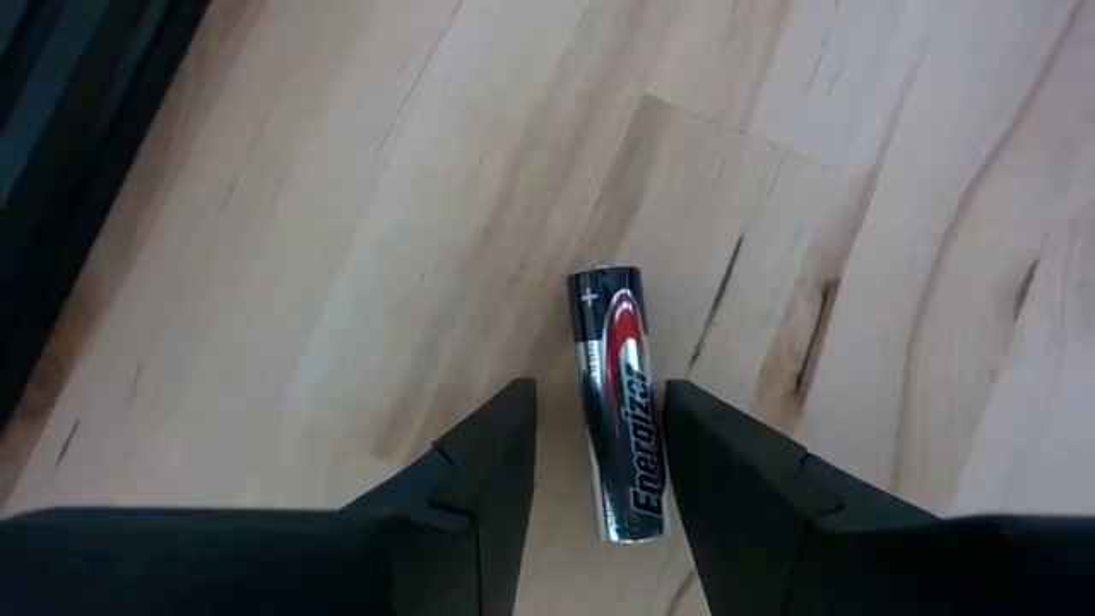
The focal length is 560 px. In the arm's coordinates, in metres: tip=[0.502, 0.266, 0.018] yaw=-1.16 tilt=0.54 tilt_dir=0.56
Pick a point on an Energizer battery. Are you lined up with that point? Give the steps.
Energizer battery: pixel (618, 402)
Going straight down, the gripper lands at: (604, 409)
Gap right in the image ≈ 0.003 m
Gap up in the image ≈ 0.001 m
Image right, in the arm's axes = (cos(yaw), sin(yaw)) = (cos(-1.16), sin(-1.16)) = (0.399, -0.917)
Image up, in the arm's axes = (-sin(yaw), cos(yaw)) = (0.917, 0.399)
Move = gap right × image right + gap up × image up = 0.003 × (0.399, -0.917) + 0.001 × (0.917, 0.399) = (0.002, -0.002) m
Target = tip + move = (0.502, 0.266) + (0.002, -0.002) = (0.504, 0.264) m
Distance to move = √(0.002² + (-0.002)²) = 0.003 m
Lined up (within 0.02 m)? 0.003 < 0.02, so yes
